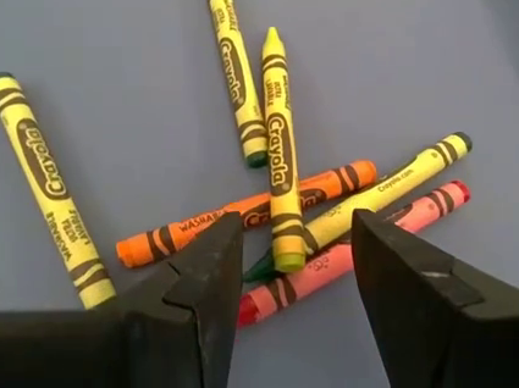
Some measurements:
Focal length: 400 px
In the camera picture, the vertical way to aim at the pink-red crayon at [327, 269] is down.
From the end effector fingertips to the yellow crayon at [279, 149] it is 0.028 meters.
The horizontal offset in the image from the tool tip to the pink-red crayon at [327, 269] is 0.010 meters right.
